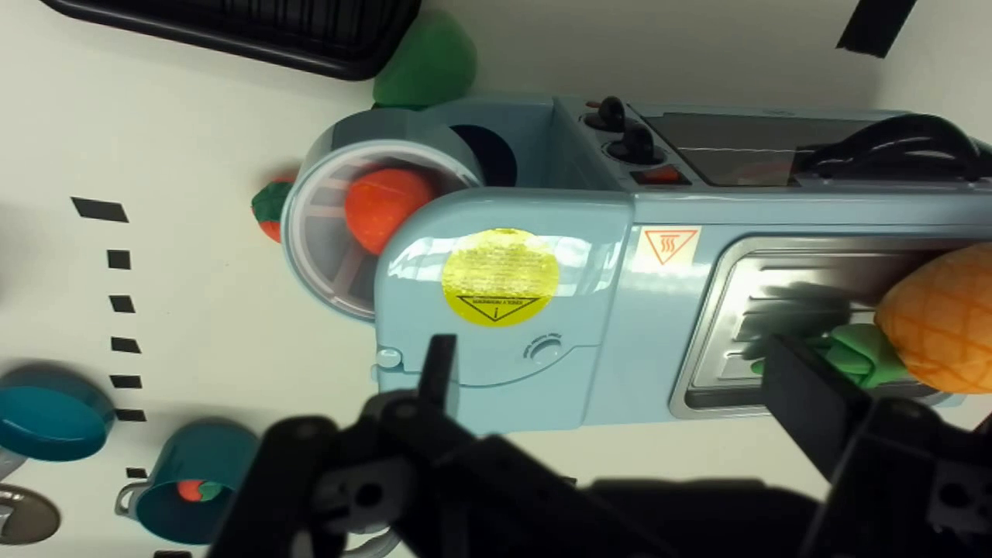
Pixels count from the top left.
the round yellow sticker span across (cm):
6.4
